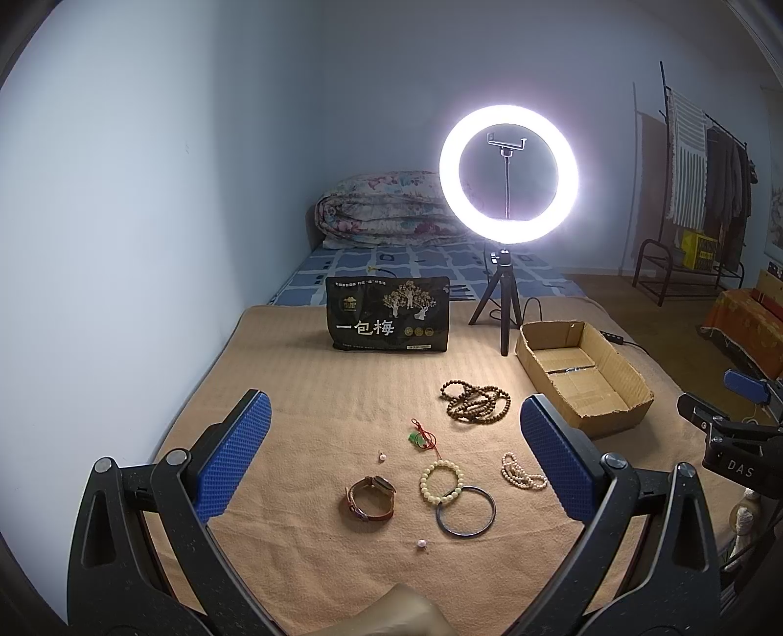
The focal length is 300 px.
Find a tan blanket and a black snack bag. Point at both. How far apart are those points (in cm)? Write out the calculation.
Tan blanket: pixel (311, 561), depth ~ 23.0 cm
Black snack bag: pixel (371, 312), depth ~ 57.7 cm
Offset in the image plane ~ 27.0 cm
Depth offset = 57.7 - 23.0 = 34.7 cm
Distance = sqrt(offset in the image plane**2 + depth offset**2) = sqrt(27.0**2 + 34.7**2) = 44.0 cm
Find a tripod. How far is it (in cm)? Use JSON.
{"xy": [504, 274], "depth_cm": 56.9}
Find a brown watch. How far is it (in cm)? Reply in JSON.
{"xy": [371, 482], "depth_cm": 32.7}
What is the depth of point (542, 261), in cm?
114.9
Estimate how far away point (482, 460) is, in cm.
35.3
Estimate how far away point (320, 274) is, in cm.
105.1
